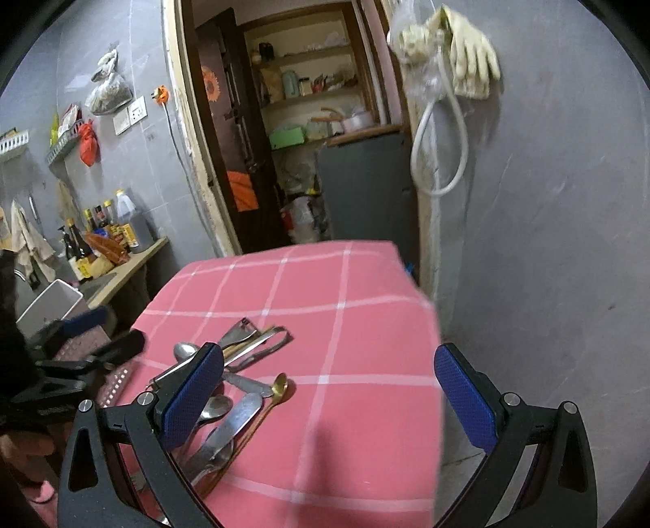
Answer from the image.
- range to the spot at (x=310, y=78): 153.1 centimetres
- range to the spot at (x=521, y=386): 45.4 centimetres
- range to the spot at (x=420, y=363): 20.1 centimetres
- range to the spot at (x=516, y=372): 48.9 centimetres
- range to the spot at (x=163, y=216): 76.5 centimetres
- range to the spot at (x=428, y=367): 19.6 centimetres
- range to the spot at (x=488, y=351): 66.7 centimetres
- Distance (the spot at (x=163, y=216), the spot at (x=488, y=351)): 122.7 centimetres
